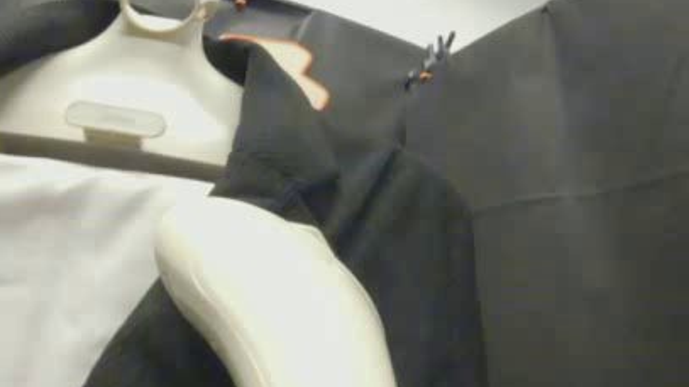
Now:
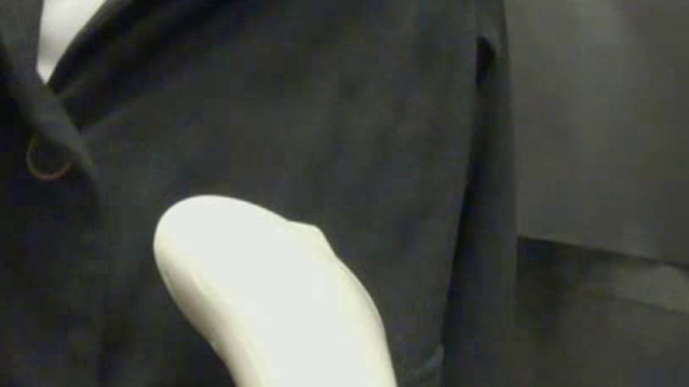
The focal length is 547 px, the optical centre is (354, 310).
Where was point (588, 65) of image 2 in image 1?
[577, 307]
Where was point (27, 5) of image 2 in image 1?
out of view
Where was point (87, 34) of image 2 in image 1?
out of view
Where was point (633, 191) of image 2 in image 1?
out of view
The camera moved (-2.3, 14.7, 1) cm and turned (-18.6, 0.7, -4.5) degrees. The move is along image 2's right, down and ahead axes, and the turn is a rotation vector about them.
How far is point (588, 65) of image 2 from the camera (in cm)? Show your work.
In image 1: (577, 307)
Lens distortion: too large to triangulate
Depth by eye ≈ 48.2 cm
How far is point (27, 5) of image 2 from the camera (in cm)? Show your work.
In image 1: out of view, so can't triangulate
Depth by eye ≈ 14.9 cm
